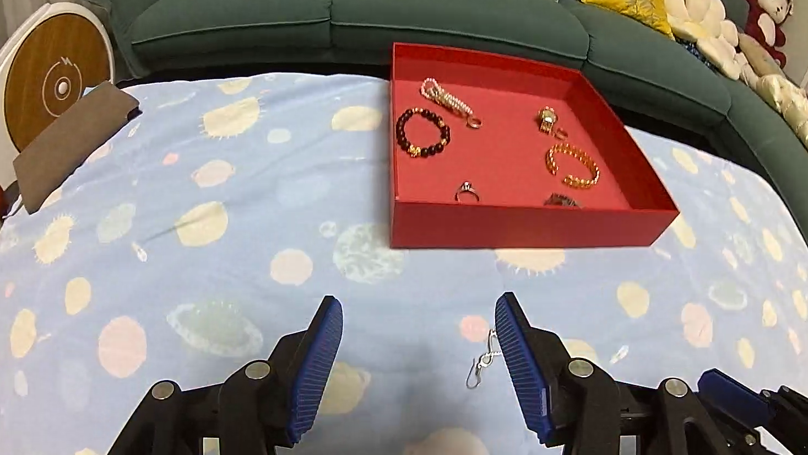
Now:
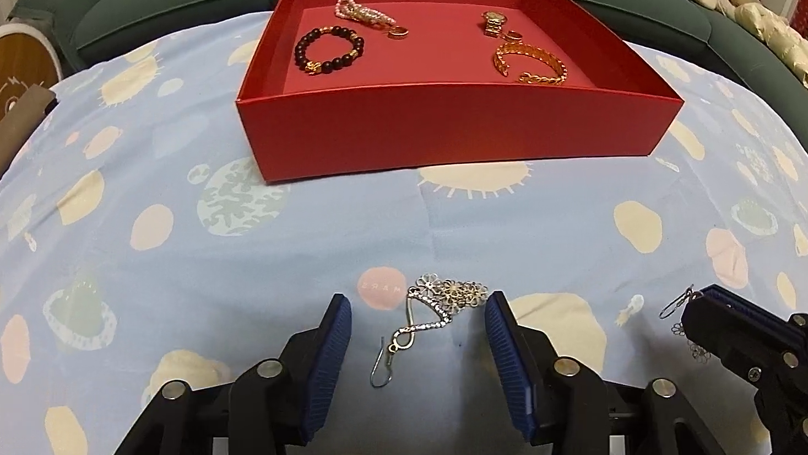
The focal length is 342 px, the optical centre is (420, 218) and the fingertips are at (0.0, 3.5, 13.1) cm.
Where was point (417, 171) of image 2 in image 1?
[494, 251]
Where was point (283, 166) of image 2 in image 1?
[407, 239]
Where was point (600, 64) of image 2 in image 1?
[624, 168]
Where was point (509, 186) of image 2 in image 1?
[553, 267]
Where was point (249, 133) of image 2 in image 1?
[393, 218]
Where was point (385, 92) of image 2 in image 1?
[484, 207]
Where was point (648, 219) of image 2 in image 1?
[640, 294]
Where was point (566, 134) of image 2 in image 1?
[593, 236]
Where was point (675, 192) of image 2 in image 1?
[664, 275]
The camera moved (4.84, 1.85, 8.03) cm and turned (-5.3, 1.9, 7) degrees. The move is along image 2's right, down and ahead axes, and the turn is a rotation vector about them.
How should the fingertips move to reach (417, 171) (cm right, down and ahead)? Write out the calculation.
Same point in image 1: (494, 251)
Lens distortion: small
Without the rotation = (494, 251) rotated by (5.3, -1.9, -7) degrees = (484, 211)
Shift in x = 484 - 417 = 67 px
Pixels from centre = 484 - 420 = 64 px
Depth = (focal length * move right - pixels from centre * move ahead) / shift = (342 * 4.84 - 64 * 8.03) / 67 = (1655.28 - 513.92) / 67 = 1141.36 / 67 = 17.0 cm
Right of the camera = (x - centre x) * depth / focal length = (417 - 420) * 17.0 / 342 = -0.1 cm
Down from the camera = (y - centre y) * depth / focal length = (171 - 218) * 17.0 / 342 = -2.3 cm
Offset = (right, down, depth) - fingertips = (-0.1, -2.3, 17.0) - (0.0, 3.5, 13.1) = (-0.1, -5.8, 3.9) cm
If I closed now, would that point be between the fingertips? no
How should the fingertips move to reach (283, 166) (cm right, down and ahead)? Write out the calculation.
Same point in image 1: (407, 239)
Lens distortion: too large to triangulate
Depth ≈ 14.8 cm
Right of the camera ≈ -6.3 cm
Down from the camera ≈ -2.4 cm
Offset = (right, down, depth) - fingertips = (-6.3, -2.4, 14.8) - (0.0, 3.5, 13.1) = (-6.3, -5.9, 1.7) cm
If I closed now, would that point be between the fingertips? no
